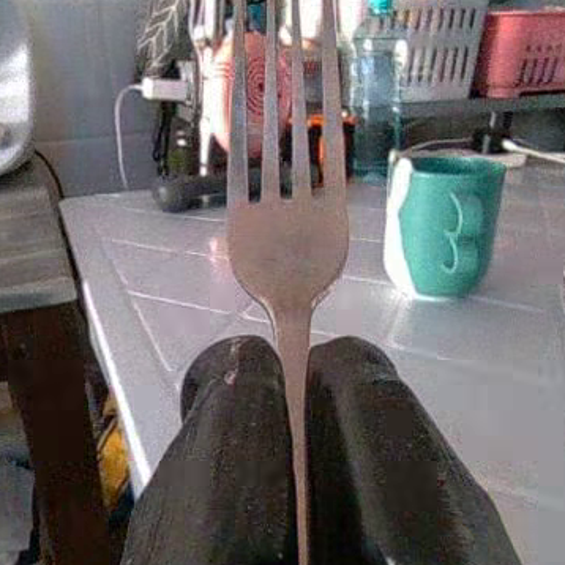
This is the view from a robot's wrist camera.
front-most of the silver fork, the teal mug: the silver fork
longest extent of the teal mug: 10.7 cm
required jaw opening for the teal mug: 7.3 cm
